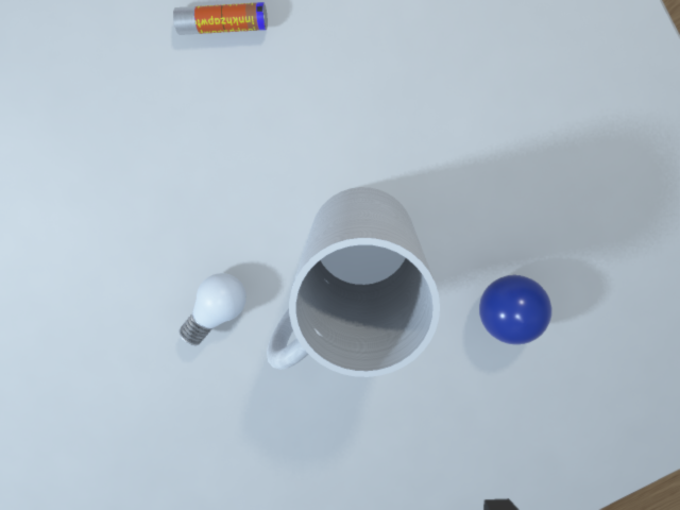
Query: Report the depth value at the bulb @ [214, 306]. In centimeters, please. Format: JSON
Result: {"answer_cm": 33.4}
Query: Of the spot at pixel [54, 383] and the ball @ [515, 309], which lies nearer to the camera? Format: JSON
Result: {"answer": "ball @ [515, 309]"}
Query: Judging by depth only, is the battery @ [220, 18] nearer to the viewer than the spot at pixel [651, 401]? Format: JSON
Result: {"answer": true}
